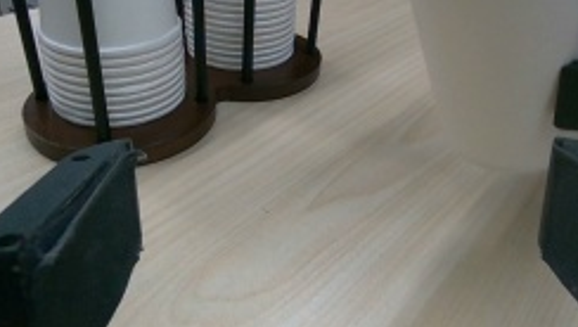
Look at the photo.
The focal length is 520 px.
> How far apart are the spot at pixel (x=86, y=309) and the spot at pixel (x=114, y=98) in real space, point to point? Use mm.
198 mm
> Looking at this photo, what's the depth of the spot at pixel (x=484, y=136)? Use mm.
177 mm
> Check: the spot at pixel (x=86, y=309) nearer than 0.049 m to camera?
no
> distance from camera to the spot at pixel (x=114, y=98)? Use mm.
260 mm
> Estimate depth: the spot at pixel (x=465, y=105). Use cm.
17.2 cm
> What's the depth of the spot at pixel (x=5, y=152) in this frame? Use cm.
26.9 cm
